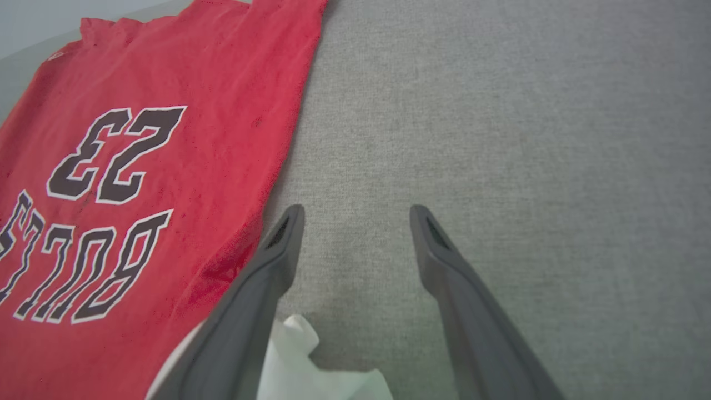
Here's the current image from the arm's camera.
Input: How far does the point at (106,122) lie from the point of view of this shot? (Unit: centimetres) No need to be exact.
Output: Its depth is about 22 cm.
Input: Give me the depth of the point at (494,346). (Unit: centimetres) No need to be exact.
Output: Roughly 6 cm from the viewpoint.
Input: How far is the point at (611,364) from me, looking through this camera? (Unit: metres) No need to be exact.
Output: It's 0.10 m away.
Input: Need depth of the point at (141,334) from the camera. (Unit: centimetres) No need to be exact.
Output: That's 14 cm.
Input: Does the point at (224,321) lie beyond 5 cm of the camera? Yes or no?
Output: yes
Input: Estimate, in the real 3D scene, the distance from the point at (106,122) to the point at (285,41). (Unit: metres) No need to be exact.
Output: Straight line: 0.17 m.
